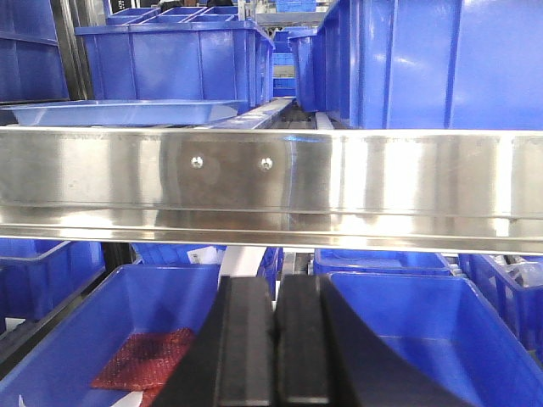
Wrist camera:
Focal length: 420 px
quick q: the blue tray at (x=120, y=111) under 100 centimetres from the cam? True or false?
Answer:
True.
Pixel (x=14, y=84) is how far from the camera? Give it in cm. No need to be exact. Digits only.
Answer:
95
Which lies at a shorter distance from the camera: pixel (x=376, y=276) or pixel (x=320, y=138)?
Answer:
pixel (x=320, y=138)
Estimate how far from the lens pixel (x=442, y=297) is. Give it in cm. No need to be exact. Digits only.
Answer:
91
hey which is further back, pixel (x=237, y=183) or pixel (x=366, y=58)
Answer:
pixel (x=366, y=58)
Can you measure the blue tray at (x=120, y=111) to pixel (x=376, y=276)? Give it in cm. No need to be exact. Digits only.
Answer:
64
